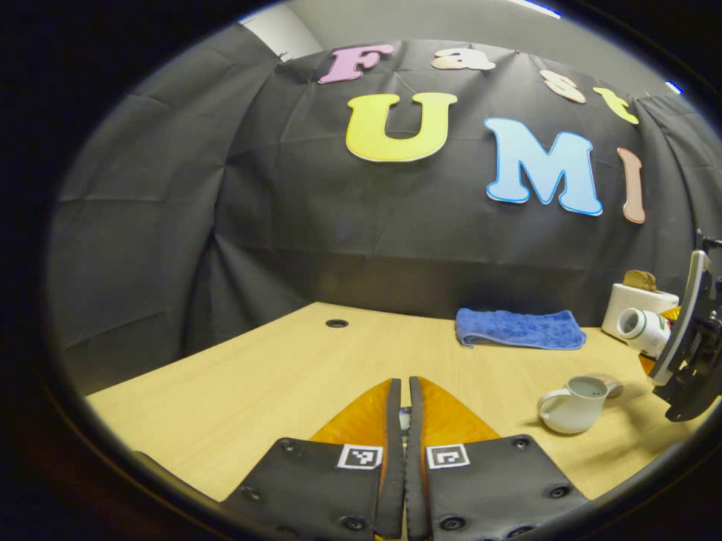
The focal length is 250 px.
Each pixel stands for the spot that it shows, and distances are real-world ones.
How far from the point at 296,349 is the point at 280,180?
0.566 meters

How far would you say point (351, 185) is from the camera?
2.167ft

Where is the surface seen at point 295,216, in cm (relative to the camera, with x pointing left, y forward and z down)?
(20.2, 70.0, -18.4)

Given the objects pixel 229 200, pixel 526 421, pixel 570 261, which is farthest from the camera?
pixel 229 200

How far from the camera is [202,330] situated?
74.1cm

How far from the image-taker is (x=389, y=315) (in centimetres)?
68.7

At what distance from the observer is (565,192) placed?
18.82 inches

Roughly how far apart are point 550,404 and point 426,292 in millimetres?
506

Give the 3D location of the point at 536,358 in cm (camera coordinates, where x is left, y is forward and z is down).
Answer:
(-36.1, 37.5, 21.2)

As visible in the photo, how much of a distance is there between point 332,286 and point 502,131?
0.784 m

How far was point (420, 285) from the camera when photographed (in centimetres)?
67.1

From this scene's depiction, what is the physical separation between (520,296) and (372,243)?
0.465 m

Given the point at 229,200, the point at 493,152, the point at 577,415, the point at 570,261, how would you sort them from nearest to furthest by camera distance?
the point at 577,415 → the point at 570,261 → the point at 493,152 → the point at 229,200

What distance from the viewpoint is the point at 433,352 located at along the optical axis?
1.463ft

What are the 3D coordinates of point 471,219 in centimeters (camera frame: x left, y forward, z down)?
(-29.6, 59.5, -16.2)

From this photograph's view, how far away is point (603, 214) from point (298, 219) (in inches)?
37.62

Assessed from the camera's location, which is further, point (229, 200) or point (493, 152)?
point (229, 200)

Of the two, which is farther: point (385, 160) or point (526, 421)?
point (385, 160)

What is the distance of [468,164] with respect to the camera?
0.579 m

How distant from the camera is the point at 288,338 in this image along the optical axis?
48.2cm

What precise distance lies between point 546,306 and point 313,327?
0.654 meters

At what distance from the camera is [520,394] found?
0.876 feet

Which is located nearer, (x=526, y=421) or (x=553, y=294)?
(x=526, y=421)
